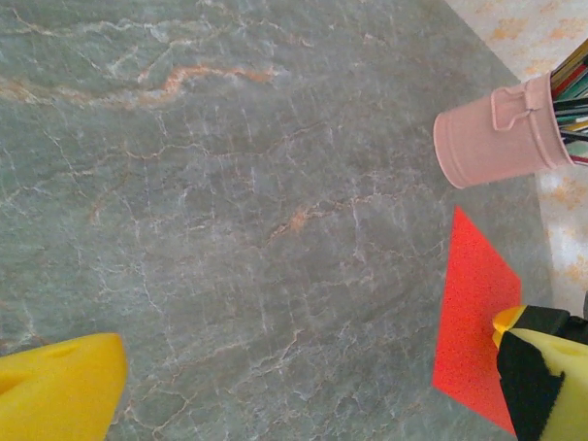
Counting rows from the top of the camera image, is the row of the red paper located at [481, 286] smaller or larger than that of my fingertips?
smaller
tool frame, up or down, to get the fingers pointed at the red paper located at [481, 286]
down
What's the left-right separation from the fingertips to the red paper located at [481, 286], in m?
0.200 metres to the right
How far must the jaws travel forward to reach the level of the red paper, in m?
0.290 metres
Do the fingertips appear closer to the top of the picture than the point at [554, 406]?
yes
